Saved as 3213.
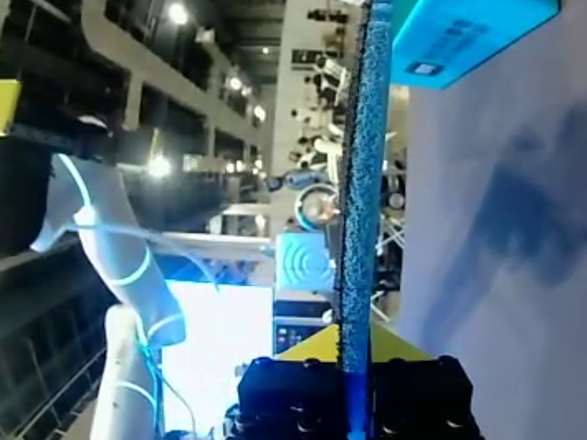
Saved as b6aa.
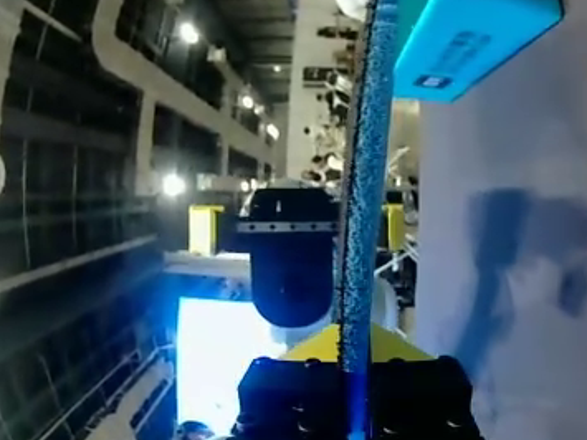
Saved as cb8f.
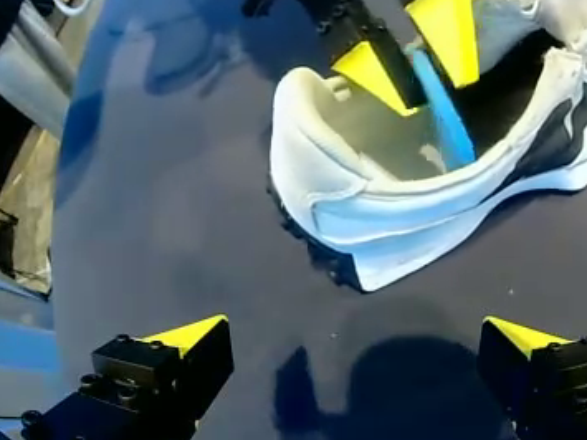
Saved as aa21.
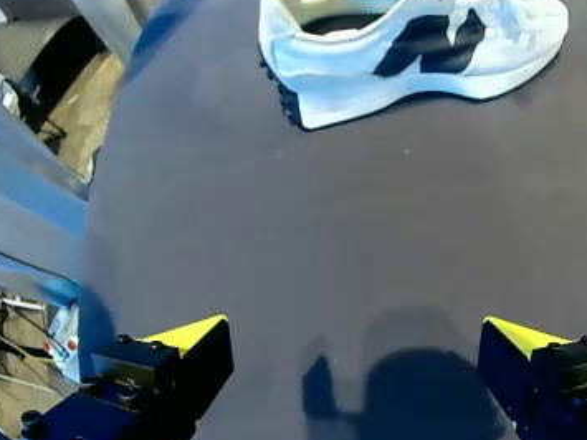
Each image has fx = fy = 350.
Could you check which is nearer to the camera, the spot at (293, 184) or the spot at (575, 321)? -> The spot at (575, 321)
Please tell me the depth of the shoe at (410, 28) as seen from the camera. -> About 0.7 ft
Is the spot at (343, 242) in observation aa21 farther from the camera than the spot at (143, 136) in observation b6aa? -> No
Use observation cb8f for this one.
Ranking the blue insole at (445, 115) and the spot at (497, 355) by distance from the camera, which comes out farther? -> The blue insole at (445, 115)
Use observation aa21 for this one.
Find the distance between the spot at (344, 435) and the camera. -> About 0.7 ft
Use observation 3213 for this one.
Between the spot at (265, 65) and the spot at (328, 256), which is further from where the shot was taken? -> The spot at (265, 65)
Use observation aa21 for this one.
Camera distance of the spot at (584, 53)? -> About 0.8 ft
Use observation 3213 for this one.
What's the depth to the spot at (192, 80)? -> About 25.0 ft
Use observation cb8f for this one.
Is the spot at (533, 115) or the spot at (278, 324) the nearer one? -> The spot at (533, 115)
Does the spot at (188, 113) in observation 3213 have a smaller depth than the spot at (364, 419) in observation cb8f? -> No
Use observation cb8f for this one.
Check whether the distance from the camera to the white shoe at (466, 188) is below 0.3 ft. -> No
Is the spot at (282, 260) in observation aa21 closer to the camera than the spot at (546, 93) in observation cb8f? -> No
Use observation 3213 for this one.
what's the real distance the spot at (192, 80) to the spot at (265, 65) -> About 5.9 ft
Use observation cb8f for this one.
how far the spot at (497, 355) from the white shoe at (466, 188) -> About 0.2 ft
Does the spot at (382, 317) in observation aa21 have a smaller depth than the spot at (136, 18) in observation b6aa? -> Yes
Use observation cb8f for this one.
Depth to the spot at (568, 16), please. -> About 0.3 ft
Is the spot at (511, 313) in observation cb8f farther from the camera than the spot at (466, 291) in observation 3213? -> No
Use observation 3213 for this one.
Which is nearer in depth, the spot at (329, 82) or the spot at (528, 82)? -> The spot at (528, 82)
